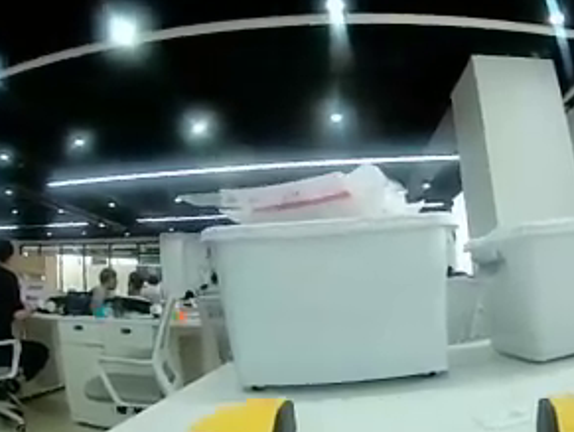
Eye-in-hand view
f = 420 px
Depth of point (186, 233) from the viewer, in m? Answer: 6.921 m.
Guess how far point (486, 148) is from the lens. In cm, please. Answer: 269.3 cm.
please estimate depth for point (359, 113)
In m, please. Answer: 4.462 m.
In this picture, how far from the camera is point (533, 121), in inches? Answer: 104.1 in.
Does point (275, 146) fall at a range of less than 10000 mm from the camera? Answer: Yes.
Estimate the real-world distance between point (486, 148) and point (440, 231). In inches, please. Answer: 94.7 in.
